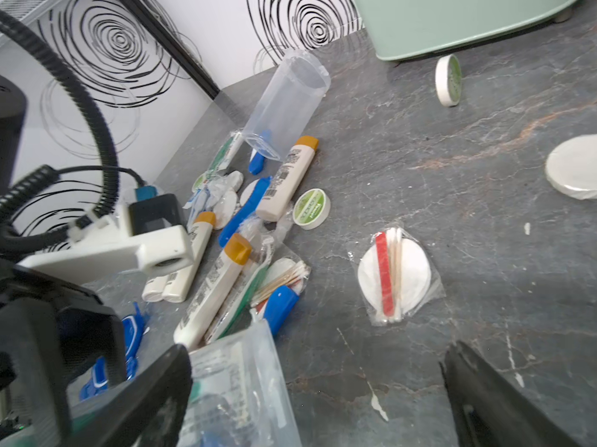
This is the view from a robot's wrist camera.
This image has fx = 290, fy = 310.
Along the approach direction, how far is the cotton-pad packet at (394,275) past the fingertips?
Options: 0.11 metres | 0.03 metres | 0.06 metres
0.11 metres
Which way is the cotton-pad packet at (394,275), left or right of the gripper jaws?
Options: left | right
right
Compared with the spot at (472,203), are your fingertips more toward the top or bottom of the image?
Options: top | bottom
bottom
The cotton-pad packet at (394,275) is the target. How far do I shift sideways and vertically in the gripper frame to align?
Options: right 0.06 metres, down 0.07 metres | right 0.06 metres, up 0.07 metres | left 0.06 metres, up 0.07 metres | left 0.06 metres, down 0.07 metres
right 0.06 metres, down 0.07 metres
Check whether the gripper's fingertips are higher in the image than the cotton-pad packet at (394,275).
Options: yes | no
no
